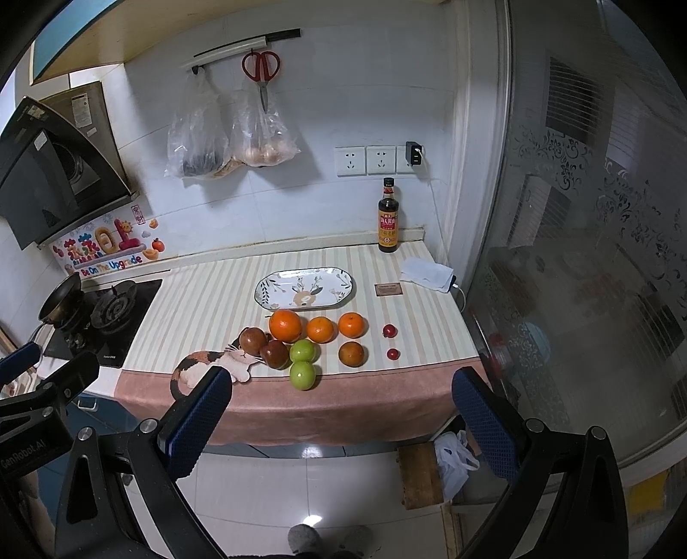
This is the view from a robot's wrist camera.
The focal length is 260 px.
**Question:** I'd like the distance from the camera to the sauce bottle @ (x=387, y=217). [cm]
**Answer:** 77.5 cm

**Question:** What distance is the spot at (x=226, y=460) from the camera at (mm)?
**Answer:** 1051 mm

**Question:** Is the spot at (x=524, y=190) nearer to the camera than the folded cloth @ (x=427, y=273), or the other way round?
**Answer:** the spot at (x=524, y=190)

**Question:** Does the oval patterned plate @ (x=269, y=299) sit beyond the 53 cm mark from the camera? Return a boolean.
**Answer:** true

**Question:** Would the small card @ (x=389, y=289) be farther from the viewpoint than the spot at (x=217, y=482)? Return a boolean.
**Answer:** false

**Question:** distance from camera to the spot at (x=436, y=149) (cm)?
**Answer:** 68.5 cm

